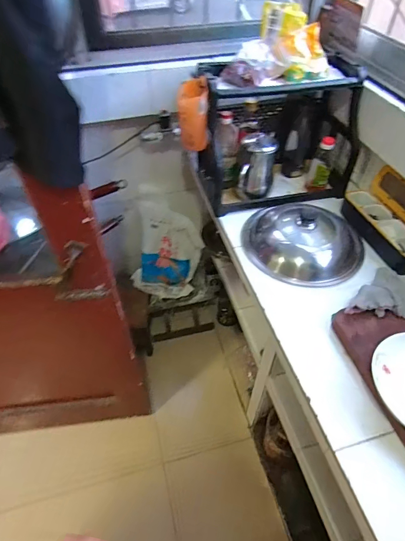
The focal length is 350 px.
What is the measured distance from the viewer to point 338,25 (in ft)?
3.30

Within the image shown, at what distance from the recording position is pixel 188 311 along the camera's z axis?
5.686ft

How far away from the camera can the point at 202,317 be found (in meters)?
1.70

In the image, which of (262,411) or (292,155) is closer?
(292,155)

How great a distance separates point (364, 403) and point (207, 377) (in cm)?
98.1

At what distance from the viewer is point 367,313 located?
2.404 feet

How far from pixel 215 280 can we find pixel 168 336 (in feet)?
1.18

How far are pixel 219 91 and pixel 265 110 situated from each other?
271 mm

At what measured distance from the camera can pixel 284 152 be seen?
111.3cm

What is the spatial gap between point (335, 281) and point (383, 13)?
0.82 m

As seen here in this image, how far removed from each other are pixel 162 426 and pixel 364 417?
100.8cm

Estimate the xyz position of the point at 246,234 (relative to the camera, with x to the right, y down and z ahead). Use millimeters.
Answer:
(122, -99, 947)

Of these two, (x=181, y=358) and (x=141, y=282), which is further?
(x=181, y=358)

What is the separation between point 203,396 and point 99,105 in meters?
1.18

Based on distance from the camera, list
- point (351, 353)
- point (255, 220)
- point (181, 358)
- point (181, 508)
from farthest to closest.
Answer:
point (181, 358) → point (181, 508) → point (255, 220) → point (351, 353)

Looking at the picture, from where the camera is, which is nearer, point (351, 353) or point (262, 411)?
point (351, 353)

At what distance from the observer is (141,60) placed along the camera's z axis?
99.7cm

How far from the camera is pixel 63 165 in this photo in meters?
0.56

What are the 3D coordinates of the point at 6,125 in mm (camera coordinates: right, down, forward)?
(-269, -200, 476)

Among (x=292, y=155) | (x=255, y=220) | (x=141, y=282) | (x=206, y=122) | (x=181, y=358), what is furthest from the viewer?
(x=181, y=358)

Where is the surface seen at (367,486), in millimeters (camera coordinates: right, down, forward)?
(260, 340, 546)

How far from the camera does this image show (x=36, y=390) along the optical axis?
1.36m

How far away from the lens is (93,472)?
1.38 meters
